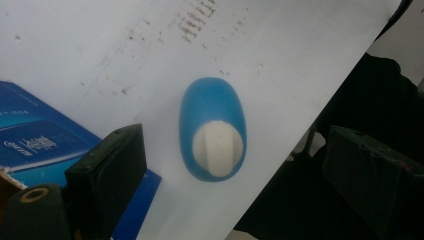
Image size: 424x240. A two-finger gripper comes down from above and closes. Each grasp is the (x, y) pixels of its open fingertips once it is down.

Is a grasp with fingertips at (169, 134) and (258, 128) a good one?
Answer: Yes

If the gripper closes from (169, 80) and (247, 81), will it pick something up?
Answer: No

